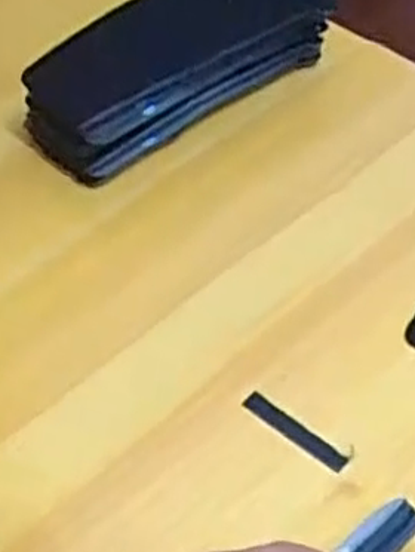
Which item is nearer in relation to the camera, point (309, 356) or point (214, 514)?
point (214, 514)

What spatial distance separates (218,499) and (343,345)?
0.112 meters

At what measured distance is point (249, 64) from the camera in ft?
1.968

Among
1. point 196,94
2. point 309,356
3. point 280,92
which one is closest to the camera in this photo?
point 309,356

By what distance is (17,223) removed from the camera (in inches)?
22.63

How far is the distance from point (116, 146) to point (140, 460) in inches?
8.26

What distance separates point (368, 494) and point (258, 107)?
304 millimetres

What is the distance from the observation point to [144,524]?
16.79 inches

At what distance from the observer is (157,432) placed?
454 mm

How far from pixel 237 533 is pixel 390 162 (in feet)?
0.887

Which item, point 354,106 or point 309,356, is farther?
point 354,106

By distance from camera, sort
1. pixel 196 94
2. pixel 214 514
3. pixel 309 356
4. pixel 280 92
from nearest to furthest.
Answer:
pixel 214 514
pixel 309 356
pixel 196 94
pixel 280 92

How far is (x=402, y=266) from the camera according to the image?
53.7 centimetres

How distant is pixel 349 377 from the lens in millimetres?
484

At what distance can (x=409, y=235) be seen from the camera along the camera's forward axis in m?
0.555

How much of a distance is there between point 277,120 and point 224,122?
4.2 cm

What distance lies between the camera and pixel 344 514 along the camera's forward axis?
1.424 feet

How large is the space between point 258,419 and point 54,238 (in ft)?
0.595

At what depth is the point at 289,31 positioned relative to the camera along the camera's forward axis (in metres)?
0.609

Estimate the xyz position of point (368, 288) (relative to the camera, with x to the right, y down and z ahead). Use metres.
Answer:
(0.089, 0.007, 0.522)

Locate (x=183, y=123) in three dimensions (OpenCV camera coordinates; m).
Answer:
(-0.015, -0.094, 0.599)

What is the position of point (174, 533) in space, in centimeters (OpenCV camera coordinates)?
(-1.5, 11.9, 42.5)

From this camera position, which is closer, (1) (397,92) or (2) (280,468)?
(2) (280,468)
